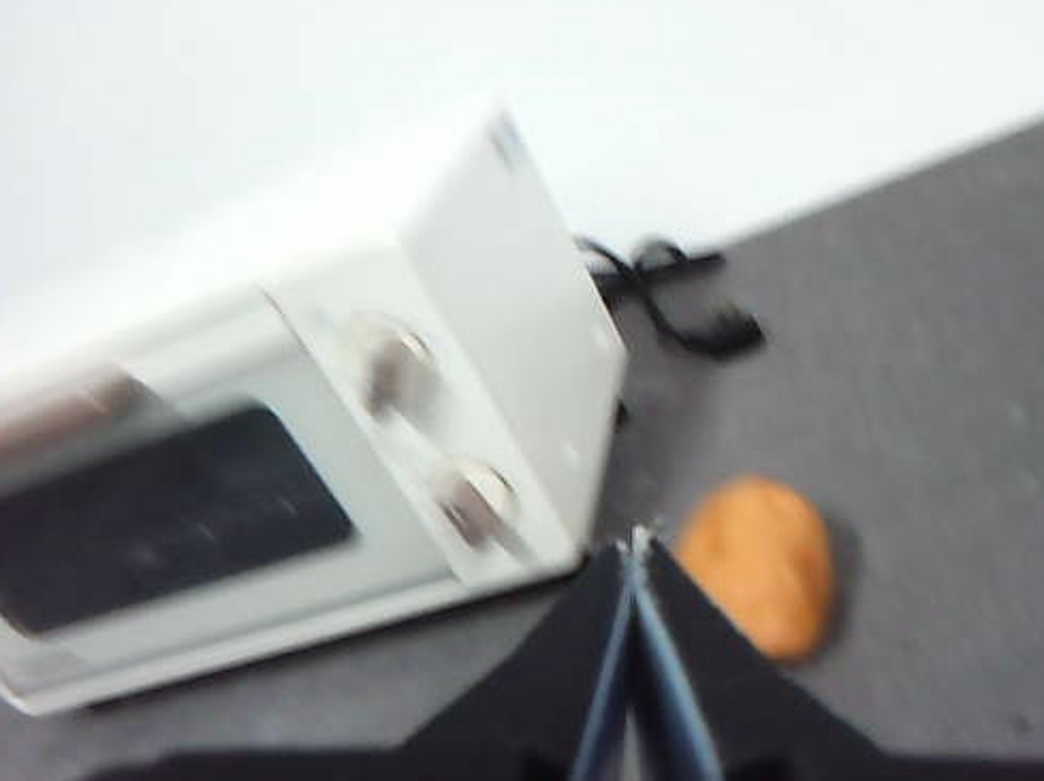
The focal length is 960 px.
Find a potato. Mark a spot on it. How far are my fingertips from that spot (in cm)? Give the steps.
Where the fingertips would meet: pixel (639, 564), depth ≈ 13.4 cm
Potato: pixel (771, 566), depth ≈ 37.2 cm
Forward = object depth − fingertip depth = 37.2 − 13.4 = 23.8 cm
Right of the fingertips ≈ 5.1 cm
Down from the fingertips ≈ 4.7 cm
Distance = √(forward² + right² + down²) = √(23.8² + 5.1² + 4.7²) = 24.8 cm
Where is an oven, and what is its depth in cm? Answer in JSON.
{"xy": [263, 466], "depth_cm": 45.0}
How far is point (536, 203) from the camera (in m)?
0.545
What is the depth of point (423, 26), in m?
0.733
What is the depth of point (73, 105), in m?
0.774
